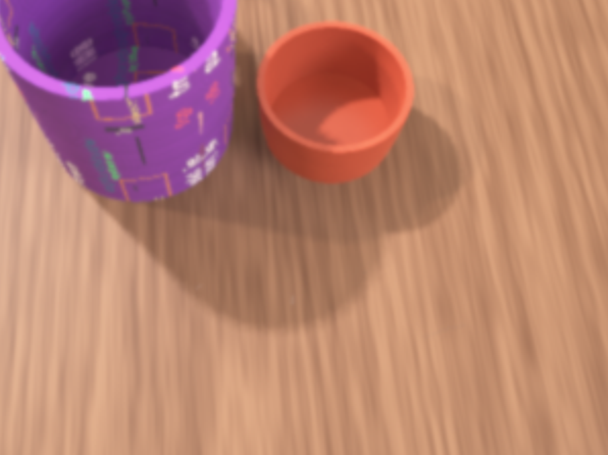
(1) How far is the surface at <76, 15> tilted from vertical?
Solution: 3 degrees.
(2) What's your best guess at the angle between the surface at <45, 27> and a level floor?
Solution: 88 degrees.
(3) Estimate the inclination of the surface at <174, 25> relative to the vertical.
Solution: 3 degrees.
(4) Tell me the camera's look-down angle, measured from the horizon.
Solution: 66 degrees.
